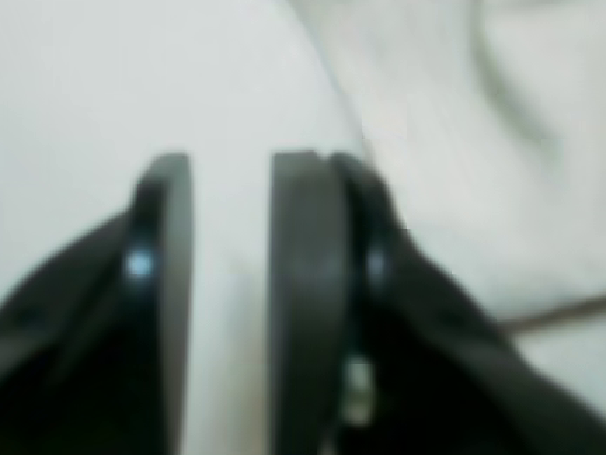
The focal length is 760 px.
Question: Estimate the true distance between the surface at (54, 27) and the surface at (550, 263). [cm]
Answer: Looks like 12.3cm.

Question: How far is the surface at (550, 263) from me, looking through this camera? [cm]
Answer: Estimated at 17.3cm.

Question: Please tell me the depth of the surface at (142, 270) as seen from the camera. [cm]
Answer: Looks like 9.2cm.

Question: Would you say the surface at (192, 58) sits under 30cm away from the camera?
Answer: Yes

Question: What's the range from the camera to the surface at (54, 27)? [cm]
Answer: Depth: 17.0cm.

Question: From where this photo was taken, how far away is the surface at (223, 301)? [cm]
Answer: About 18.6cm.

